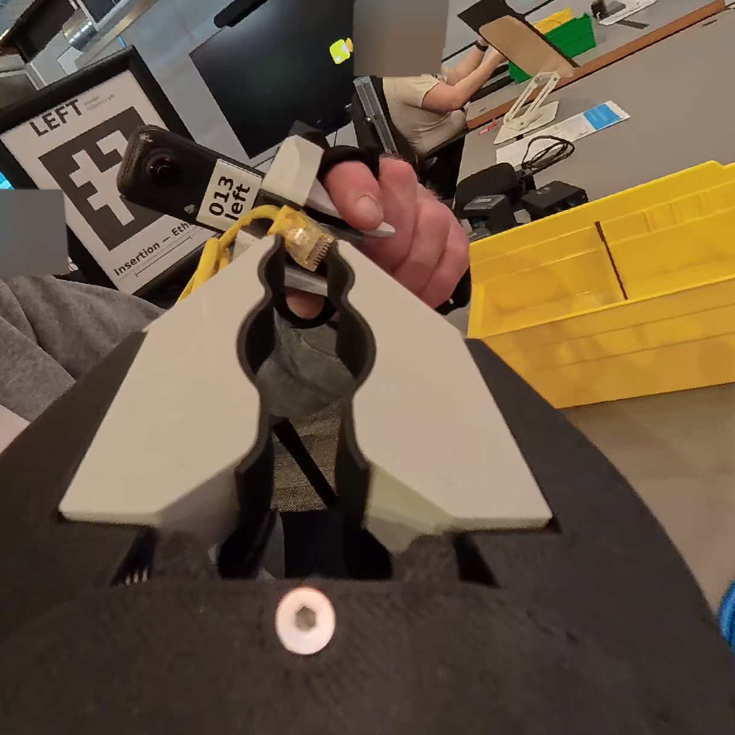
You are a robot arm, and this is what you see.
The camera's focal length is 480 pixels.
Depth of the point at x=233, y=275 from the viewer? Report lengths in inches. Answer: 4.2 inches
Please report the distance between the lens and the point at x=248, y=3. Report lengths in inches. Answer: 118.3 inches
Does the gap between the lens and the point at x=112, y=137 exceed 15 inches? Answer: yes
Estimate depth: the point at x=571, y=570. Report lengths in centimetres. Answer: 6.7 centimetres
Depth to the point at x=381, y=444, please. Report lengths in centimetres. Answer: 7.7 centimetres
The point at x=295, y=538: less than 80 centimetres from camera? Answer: yes
